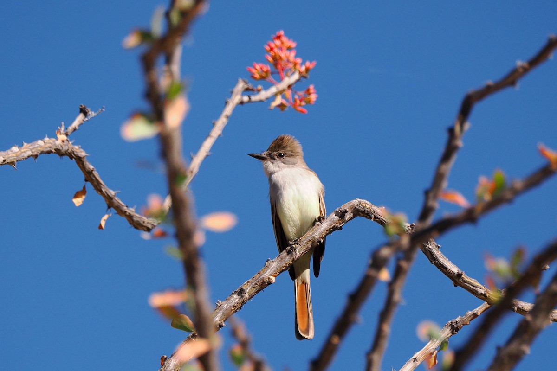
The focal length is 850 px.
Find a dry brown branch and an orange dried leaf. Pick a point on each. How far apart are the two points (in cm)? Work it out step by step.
Dry brown branch: pixel (224, 120), depth ≈ 78.9 cm
Orange dried leaf: pixel (168, 298), depth ≈ 57.3 cm
Offset in the image plane ≈ 13.9 cm
Depth offset = 78.9 − 57.3 = 21.6 cm
Straight-line distance = √(offset in the image plane² + depth offset²) = √(13.9² + 21.6²) = 25.7 cm
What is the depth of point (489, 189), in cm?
59.1
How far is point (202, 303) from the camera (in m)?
0.563
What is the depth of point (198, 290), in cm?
56.2
